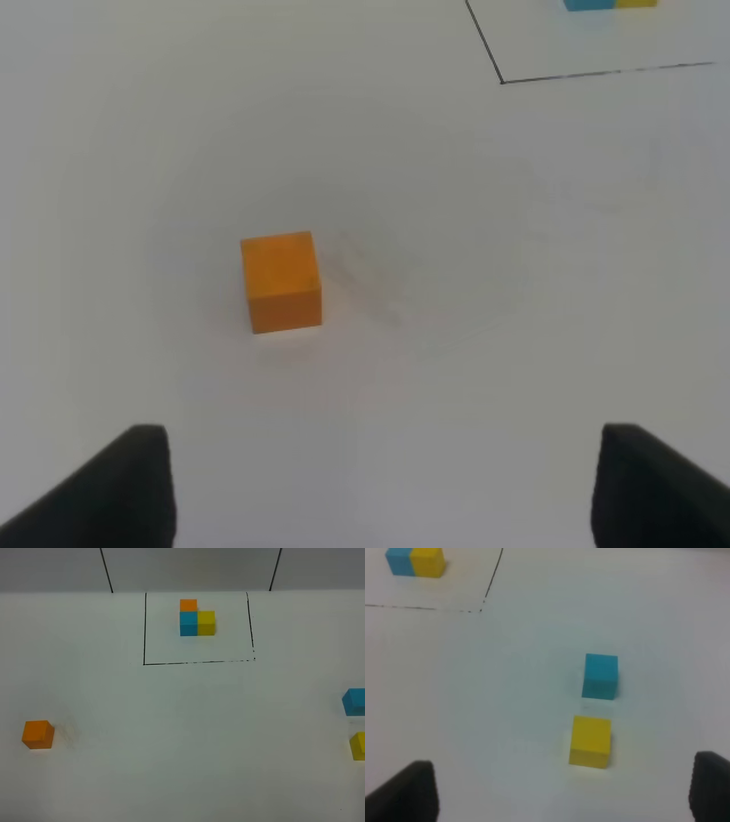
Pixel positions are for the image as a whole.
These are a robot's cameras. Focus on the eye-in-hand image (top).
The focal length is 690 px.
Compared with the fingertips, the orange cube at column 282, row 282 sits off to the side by 49mm to the left.
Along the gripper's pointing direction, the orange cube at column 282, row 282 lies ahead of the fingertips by 229mm.
